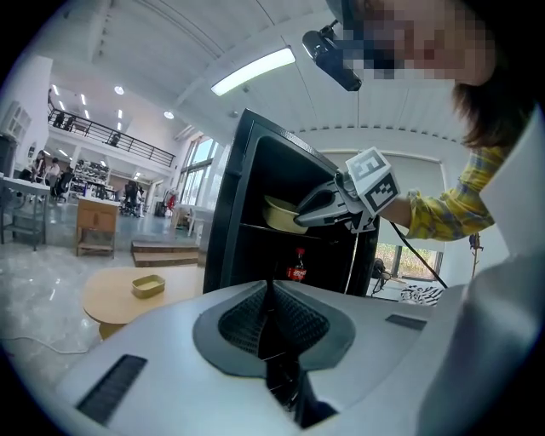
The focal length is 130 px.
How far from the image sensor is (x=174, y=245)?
6.207ft

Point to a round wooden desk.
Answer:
(111, 301)

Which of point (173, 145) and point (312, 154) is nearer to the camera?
point (312, 154)

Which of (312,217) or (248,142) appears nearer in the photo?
(248,142)

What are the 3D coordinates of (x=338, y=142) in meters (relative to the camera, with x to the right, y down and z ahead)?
(1.267, -1.424, 2.005)

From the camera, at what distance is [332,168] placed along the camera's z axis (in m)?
0.23

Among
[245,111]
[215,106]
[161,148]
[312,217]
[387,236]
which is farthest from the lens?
[161,148]

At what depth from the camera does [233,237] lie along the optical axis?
162 mm

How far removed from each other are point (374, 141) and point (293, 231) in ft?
8.76

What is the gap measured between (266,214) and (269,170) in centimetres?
9.2

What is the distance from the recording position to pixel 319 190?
0.26 metres

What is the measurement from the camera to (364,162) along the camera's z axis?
0.18 m

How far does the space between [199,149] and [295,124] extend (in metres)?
3.94

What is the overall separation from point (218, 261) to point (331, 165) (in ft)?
0.84

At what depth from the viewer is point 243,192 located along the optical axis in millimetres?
164

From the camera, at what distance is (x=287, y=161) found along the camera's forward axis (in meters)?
0.21

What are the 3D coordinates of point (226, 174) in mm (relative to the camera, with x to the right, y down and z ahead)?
(-54, -57, 154)

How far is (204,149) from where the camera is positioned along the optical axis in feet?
13.47
